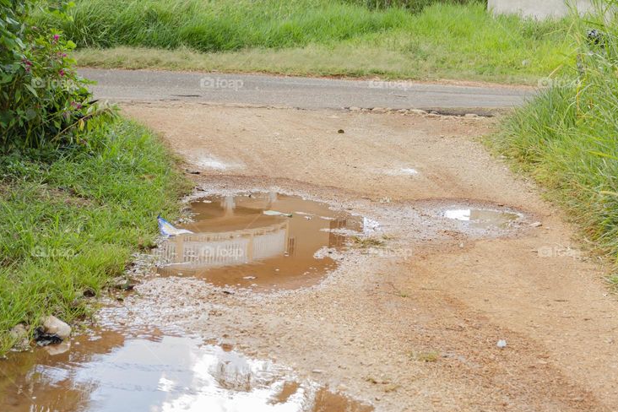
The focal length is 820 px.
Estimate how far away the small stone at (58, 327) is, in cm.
424.2
